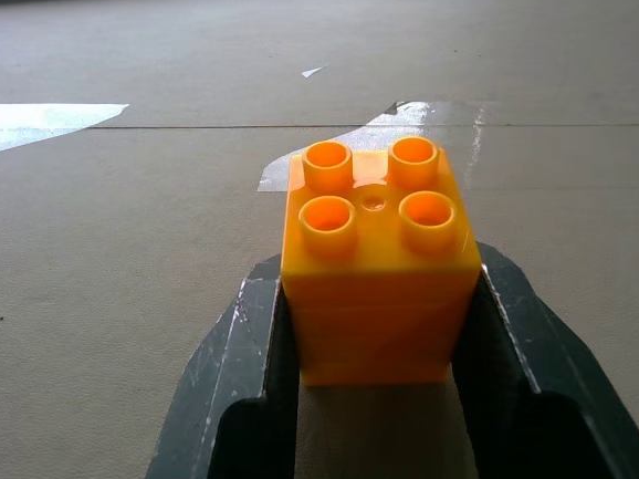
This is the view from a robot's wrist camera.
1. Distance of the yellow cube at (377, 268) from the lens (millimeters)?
About 69 millimeters.
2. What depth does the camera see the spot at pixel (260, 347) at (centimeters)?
About 6 centimeters.
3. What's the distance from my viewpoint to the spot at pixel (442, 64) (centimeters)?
About 22 centimeters.
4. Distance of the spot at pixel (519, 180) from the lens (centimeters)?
About 14 centimeters.
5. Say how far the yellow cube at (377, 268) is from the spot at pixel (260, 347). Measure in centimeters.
About 2 centimeters.
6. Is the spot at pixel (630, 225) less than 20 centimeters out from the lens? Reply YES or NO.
YES.
